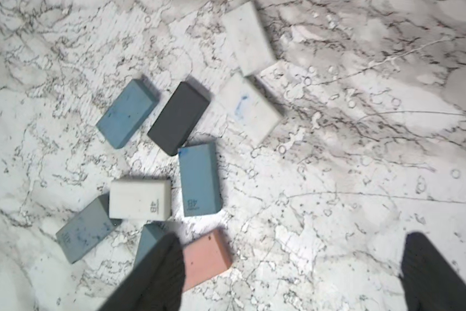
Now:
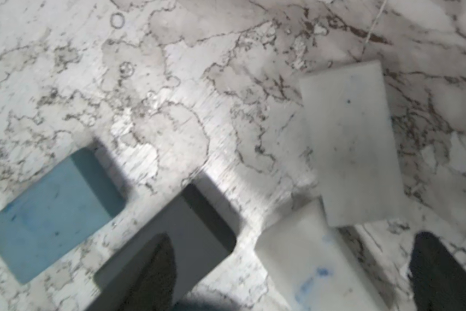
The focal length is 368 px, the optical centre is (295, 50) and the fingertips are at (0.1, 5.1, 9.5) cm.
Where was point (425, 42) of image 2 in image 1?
out of view
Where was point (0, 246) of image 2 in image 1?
[104, 132]
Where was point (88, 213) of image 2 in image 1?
[142, 102]
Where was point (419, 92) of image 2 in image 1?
[274, 13]
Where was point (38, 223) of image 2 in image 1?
[120, 114]
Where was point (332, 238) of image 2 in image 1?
[246, 81]
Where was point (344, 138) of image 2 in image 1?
[242, 35]
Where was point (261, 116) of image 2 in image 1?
[212, 42]
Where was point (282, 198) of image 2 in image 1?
[226, 77]
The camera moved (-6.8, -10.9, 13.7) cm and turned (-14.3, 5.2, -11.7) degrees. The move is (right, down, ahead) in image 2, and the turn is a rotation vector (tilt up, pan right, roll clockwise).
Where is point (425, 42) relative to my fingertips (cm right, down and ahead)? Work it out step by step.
Same point in image 1: out of view, so can't triangulate
Depth by eye ≈ 11.7 cm
Right of the camera = (x - centre x) × depth / focal length = (425 - 295) × 11.7 / 368 = 4.1 cm
Down from the camera = (y - centre y) × depth / focal length = (42 - 50) × 11.7 / 368 = -0.3 cm
Offset = (right, down, depth) - fingertips = (4.1, -0.3, 11.7) - (0.1, 5.1, 9.5) = (4.0, -5.4, 2.2) cm
Between the fingers? no
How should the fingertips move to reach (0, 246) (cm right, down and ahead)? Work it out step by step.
Same point in image 1: (104, 132)
Lens distortion: small
Corrected for the turn = (104, 132) rotated by (14.3, -5.2, 11.7) degrees = (58, -4)
Shift in y = -4 - 246 = -250 px
Pixels from centre = -4 - 50 = -54 px
Depth = (focal length × move down - pixels from centre × move ahead) / shift = (368 × (-10.9) - (-54) × 13.7) / (-250) = (-4011.2 - (-739.8)) / (-250) = -3271.4 / (-250) = 13.1 cm
Right of the camera ≈ -10.5 cm
Down from the camera ≈ 6.5 cm
Offset = (right, down, depth) - fingertips = (-10.5, 6.5, 13.1) - (0.1, 5.1, 9.5) = (-10.6, 1.4, 3.6) cm
Between the fingers? no
